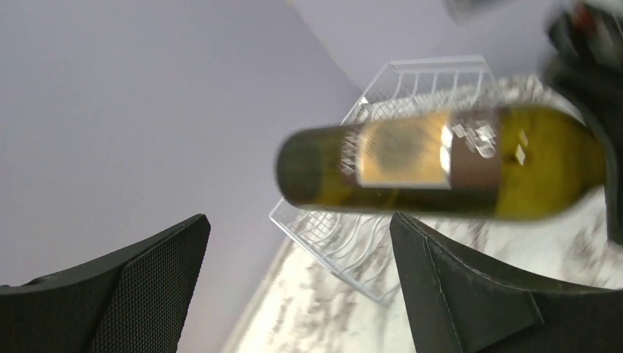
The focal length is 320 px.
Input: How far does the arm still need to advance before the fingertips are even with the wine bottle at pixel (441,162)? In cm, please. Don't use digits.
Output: Five centimetres.
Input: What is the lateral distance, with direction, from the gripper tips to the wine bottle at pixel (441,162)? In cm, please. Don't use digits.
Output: Eight centimetres to the right.
